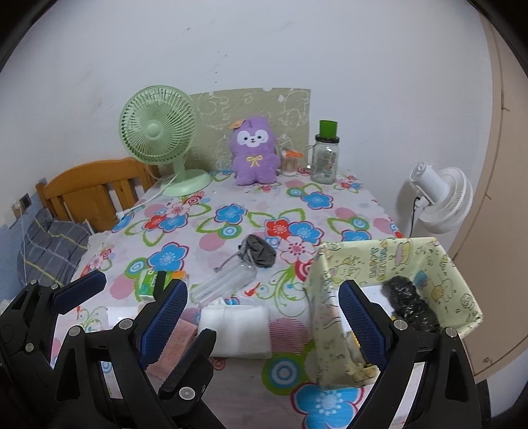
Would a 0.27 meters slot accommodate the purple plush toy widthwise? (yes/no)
Yes.

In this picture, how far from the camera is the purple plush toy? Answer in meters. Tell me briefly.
Estimated at 0.558 meters.

